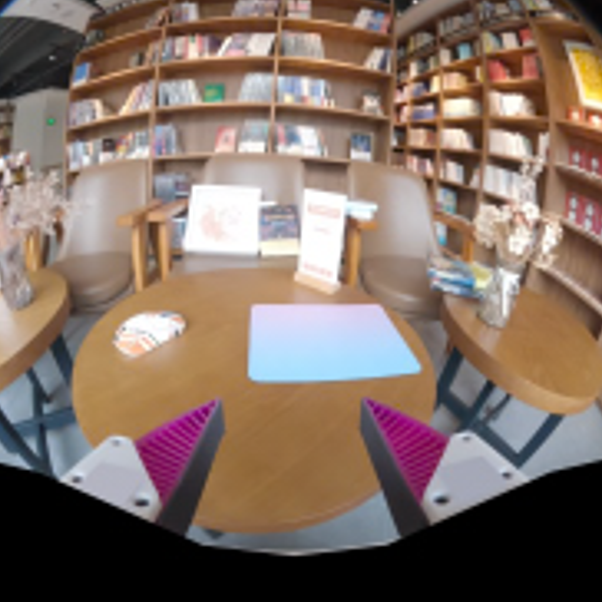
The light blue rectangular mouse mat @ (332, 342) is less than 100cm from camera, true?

yes

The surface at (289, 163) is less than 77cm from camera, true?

no

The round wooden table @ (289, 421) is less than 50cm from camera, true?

yes

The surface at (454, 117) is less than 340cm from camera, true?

yes

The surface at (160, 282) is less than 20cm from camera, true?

no

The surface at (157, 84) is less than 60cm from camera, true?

no

